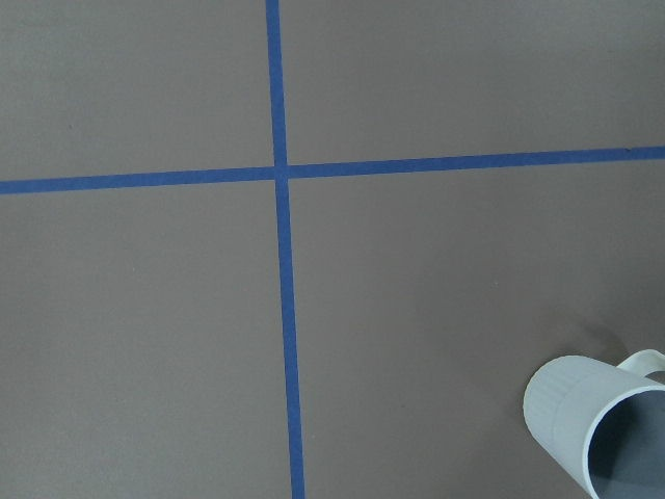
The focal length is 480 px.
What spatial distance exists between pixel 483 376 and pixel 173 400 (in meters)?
0.236

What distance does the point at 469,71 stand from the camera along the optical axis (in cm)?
36.8

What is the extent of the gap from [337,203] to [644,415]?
261mm

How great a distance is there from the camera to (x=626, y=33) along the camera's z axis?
0.369 meters

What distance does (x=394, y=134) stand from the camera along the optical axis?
0.368 meters

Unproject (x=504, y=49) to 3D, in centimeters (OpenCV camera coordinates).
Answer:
(13.1, -15.5, 36.8)

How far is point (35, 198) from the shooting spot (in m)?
0.367

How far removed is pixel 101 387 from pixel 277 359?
0.445 ft

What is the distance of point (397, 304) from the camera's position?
367 mm

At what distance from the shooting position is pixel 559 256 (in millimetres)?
368

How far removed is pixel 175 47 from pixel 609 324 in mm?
393

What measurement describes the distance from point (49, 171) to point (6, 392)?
0.564ft

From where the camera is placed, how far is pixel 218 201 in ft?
1.205

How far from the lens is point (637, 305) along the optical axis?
36.8 cm

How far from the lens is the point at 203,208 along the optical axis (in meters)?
0.367

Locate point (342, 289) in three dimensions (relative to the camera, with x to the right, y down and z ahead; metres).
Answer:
(0.007, 0.028, 0.367)

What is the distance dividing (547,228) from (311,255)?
181mm

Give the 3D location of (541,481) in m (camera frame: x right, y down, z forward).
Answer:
(0.159, 0.175, 0.368)
